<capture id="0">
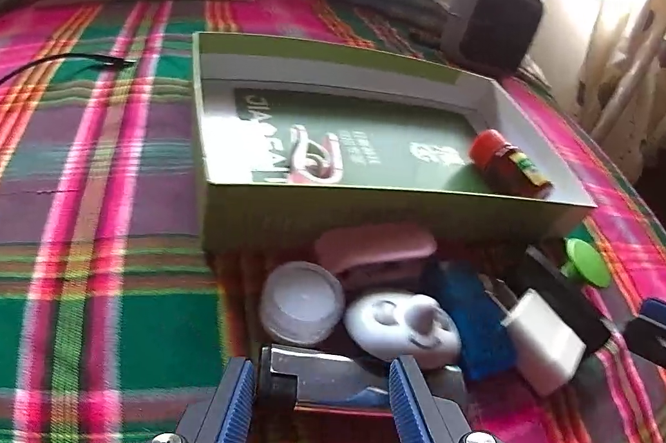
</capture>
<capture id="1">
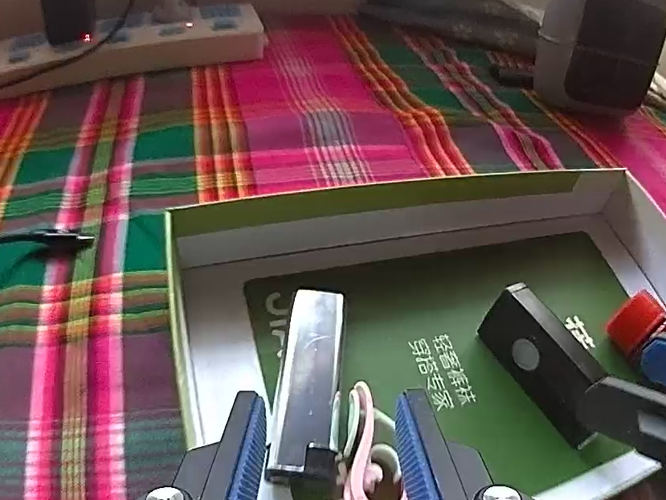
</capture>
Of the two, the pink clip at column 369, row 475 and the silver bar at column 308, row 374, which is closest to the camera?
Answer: The pink clip.
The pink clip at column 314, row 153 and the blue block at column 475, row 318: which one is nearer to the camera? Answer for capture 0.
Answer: The blue block.
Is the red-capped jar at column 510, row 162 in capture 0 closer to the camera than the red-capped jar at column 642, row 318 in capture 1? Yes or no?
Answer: No.
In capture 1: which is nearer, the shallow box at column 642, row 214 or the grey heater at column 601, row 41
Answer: The shallow box.
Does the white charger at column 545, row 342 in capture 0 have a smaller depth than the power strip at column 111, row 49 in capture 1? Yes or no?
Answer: Yes.
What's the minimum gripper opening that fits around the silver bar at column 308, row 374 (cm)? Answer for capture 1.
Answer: About 2.1 cm.
